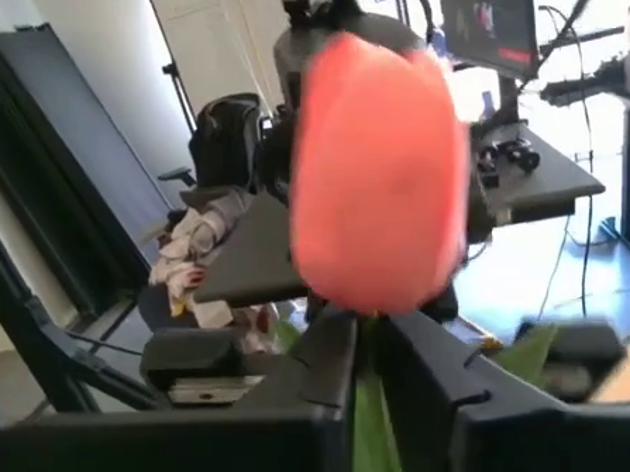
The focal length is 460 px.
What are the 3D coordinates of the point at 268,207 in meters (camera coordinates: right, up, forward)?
(-0.126, 0.078, 1.262)

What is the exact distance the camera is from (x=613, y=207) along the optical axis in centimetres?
242.0

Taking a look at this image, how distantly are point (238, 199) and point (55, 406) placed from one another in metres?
0.996

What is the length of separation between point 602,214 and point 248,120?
2035 millimetres

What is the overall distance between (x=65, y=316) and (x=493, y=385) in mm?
3373

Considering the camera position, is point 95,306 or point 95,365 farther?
point 95,306

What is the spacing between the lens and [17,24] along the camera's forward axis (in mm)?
2863

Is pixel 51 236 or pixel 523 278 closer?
pixel 523 278

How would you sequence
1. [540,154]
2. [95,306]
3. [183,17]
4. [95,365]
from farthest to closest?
[95,306]
[183,17]
[540,154]
[95,365]

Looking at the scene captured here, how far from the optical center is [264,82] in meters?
2.738

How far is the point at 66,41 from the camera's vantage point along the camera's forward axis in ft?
9.822

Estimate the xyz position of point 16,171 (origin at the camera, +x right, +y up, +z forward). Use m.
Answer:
(-1.719, 0.374, 2.681)

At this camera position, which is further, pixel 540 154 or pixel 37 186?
pixel 37 186

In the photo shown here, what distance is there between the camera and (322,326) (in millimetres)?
86

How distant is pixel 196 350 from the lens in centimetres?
18.4

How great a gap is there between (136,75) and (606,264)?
2.942 metres

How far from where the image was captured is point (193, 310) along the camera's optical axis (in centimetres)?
151.5

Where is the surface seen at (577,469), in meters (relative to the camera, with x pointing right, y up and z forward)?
(0.021, -0.019, 0.036)

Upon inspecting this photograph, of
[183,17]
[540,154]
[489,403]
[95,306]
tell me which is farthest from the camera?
[95,306]

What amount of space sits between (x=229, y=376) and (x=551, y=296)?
2126 mm

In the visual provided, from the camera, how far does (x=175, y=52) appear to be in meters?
2.780

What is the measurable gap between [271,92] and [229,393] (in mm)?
2741

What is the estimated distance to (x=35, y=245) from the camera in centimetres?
284.8
